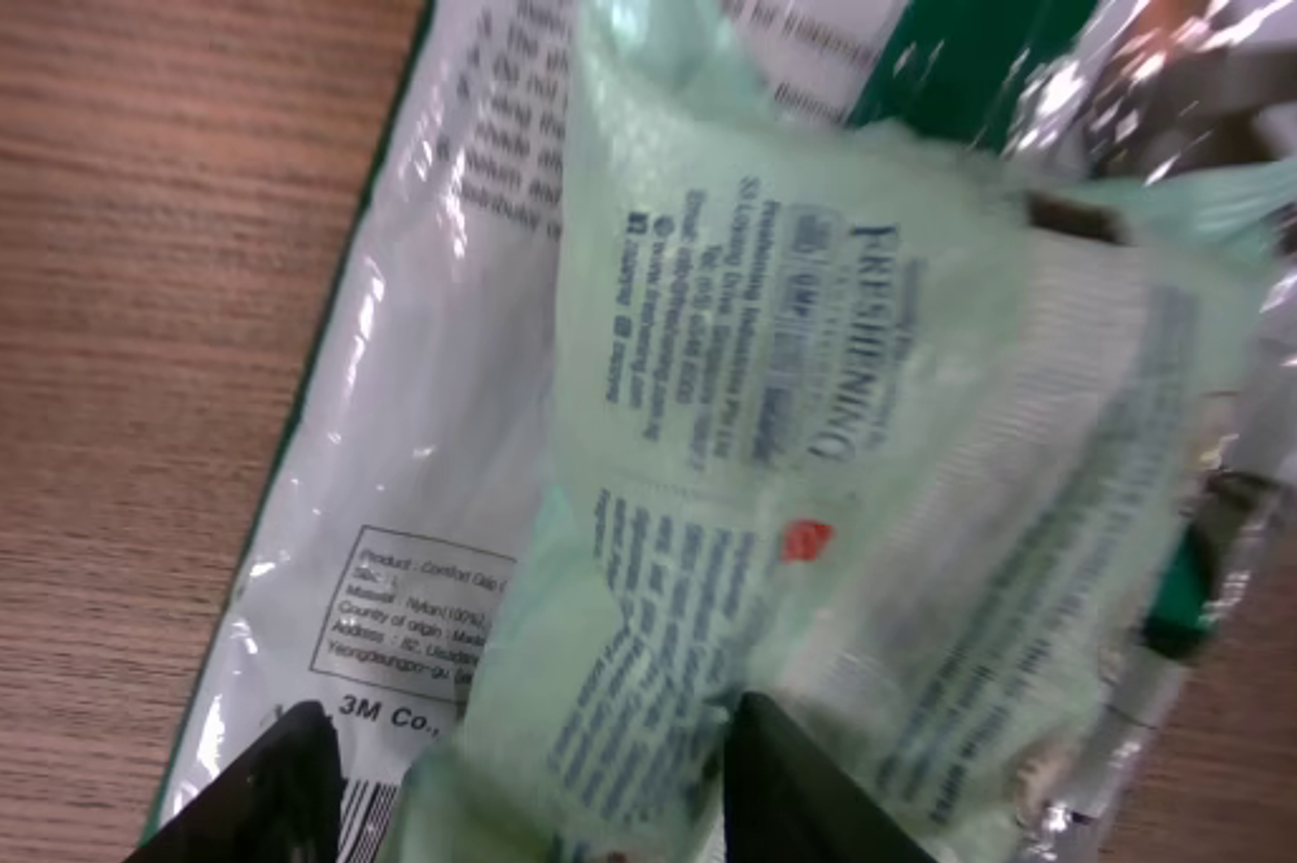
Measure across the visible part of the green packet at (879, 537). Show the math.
True span: about 6.2 cm
Endpoints: (553, 458), (1146, 602)
Span in pixels = sqrt((1146 - 553)^2 + (602 - 458)^2) = 610 px
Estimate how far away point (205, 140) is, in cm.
11.4
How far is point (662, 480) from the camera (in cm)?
7.9
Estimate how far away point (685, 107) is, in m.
0.07
